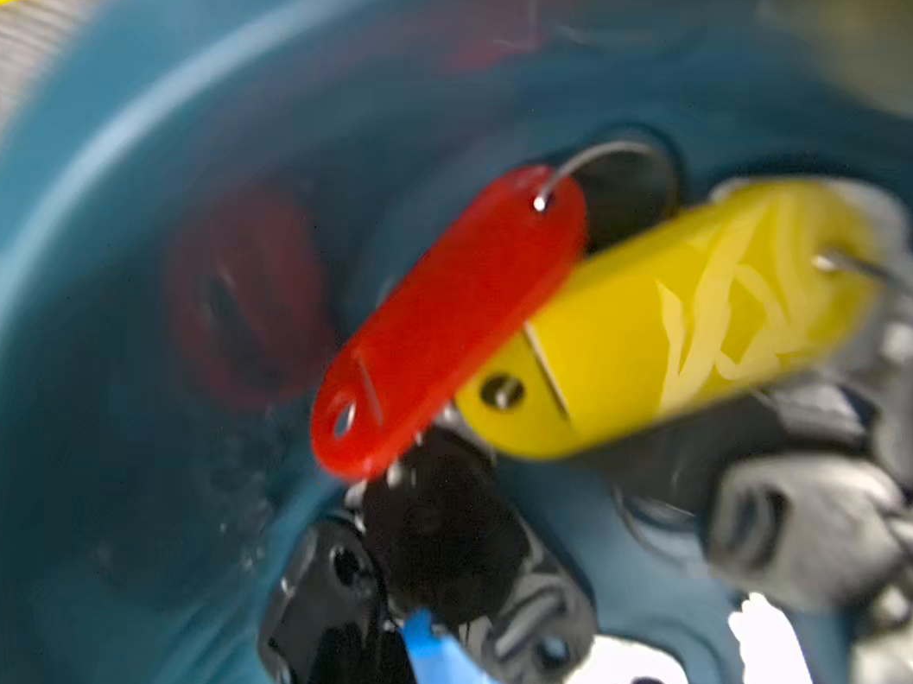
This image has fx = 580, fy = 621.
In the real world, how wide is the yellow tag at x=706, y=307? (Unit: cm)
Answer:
around 2.1 cm
